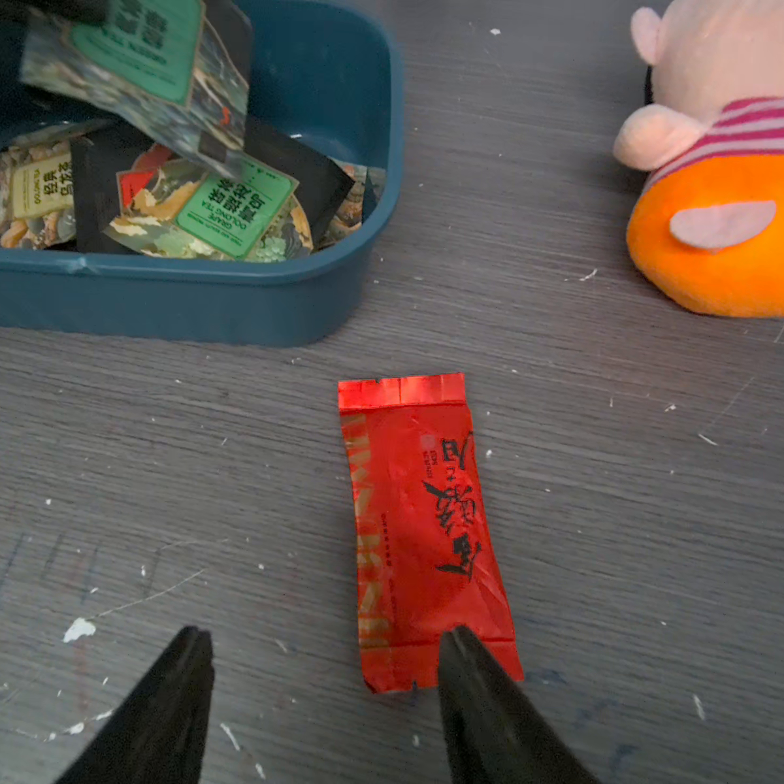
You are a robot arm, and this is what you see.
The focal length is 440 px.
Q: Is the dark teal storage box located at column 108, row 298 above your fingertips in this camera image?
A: yes
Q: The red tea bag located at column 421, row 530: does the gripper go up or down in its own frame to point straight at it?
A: down
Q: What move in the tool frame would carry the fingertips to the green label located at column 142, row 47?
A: left by 6.5 centimetres, up by 11.9 centimetres and forward by 11.4 centimetres
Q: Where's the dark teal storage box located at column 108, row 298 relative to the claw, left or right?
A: left
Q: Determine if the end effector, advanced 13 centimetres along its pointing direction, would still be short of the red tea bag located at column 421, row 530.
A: no
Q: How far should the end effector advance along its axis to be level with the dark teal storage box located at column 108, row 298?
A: approximately 10.1 centimetres
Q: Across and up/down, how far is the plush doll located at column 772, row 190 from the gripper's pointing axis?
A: right by 16.6 centimetres and up by 7.8 centimetres
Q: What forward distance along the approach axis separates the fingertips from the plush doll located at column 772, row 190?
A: approximately 12.2 centimetres
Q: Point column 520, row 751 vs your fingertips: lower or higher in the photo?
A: lower
